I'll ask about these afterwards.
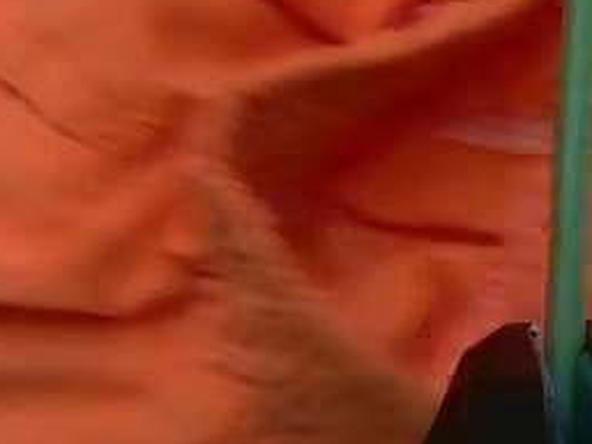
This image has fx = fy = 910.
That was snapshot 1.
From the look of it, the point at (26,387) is 4.9 in from the camera.
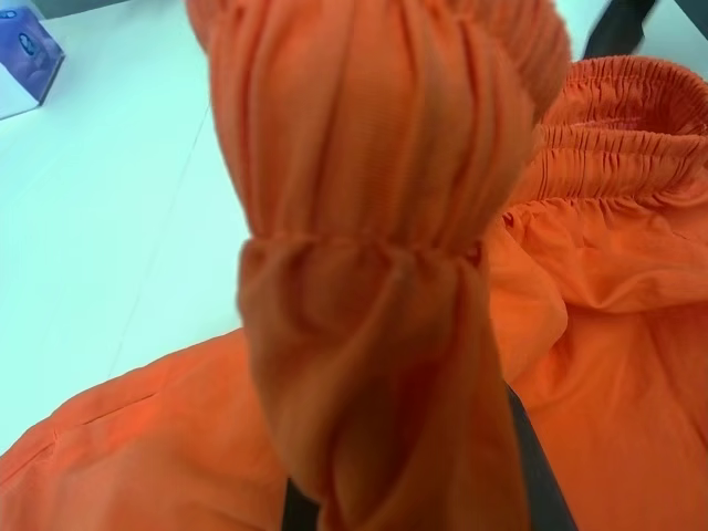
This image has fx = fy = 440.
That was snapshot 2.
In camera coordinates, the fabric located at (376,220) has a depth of 2.7 in.
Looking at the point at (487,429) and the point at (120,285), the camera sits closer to the point at (487,429).
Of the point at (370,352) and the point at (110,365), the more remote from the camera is the point at (110,365).
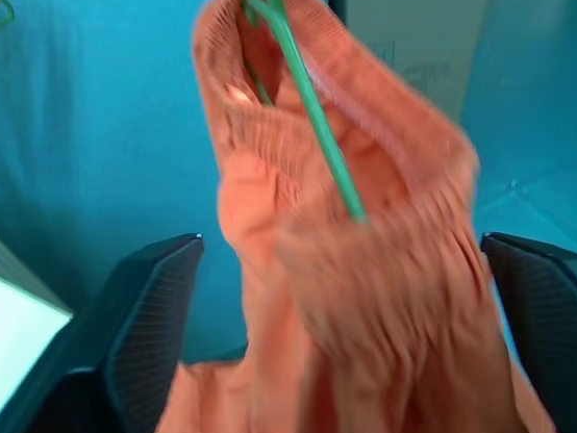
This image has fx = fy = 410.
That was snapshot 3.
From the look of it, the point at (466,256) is 3.2 in from the camera.
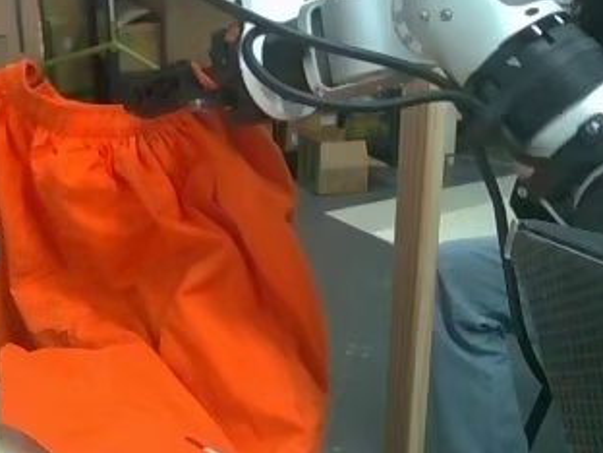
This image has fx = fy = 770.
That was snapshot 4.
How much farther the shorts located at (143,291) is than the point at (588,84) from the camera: 7.3 in.
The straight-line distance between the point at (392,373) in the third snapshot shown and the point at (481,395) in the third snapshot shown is 0.8 in.
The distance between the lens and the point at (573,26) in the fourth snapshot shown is 14.0 in.
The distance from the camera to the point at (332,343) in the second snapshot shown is 2.7 in.
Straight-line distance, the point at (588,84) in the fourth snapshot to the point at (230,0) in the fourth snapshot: 7.5 in.
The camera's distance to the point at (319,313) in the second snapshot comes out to 2.8 in.
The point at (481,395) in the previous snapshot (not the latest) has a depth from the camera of 3.2 in.
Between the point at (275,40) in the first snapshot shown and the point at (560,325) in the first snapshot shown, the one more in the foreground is the point at (560,325) in the first snapshot shown.
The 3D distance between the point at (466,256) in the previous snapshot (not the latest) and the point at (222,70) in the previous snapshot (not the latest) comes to 3.5 in.
